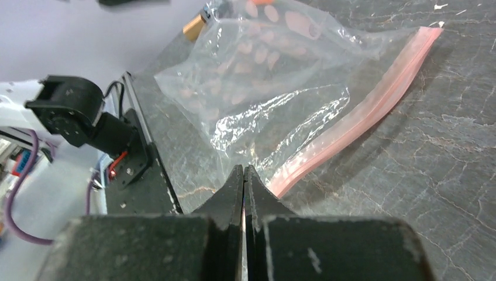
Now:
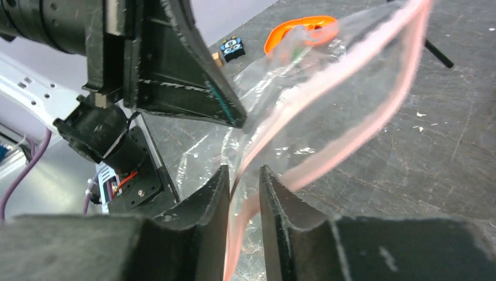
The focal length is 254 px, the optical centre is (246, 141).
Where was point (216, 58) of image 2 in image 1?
[199, 21]
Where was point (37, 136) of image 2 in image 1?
[57, 139]
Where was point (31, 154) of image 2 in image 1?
[51, 155]
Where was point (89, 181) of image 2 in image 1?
[91, 169]
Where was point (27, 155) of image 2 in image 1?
[48, 156]
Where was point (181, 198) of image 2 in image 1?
[167, 172]
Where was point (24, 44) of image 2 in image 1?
[18, 49]
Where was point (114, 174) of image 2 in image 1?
[111, 159]
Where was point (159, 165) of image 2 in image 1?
[149, 141]
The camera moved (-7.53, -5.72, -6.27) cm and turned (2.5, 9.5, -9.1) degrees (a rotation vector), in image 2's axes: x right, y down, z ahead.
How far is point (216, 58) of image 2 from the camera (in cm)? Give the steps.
In image 1: (199, 21)
Lens distortion: small
Without the rotation = (199, 21) rotated by (-2.5, -9.5, 9.1) degrees = (175, 21)
Disparity in x = 175 - 216 = -41 px
Pixels from centre = 175 - 246 = -71 px
Depth = (focal length * move right - pixels from centre * move ahead) / disparity = (254 * (-7.53) - (-71) * (-6.27)) / (-41) = (-1912.62 - 445.17) / (-41) = -2357.79 / (-41) = 57.5 cm
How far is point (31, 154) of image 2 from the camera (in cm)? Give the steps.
In image 1: (51, 155)
Lens distortion: small
Without the rotation = (51, 155) rotated by (-2.5, -9.5, 9.1) degrees = (-27, 129)
Disparity in x = -27 - 31 = -58 px
Pixels from centre = -27 - 246 = -273 px
Depth = (focal length * move right - pixels from centre * move ahead) / disparity = (254 * (-7.53) - (-273) * (-6.27)) / (-58) = (-1912.62 - 1711.71) / (-58) = -3624.33 / (-58) = 62.5 cm
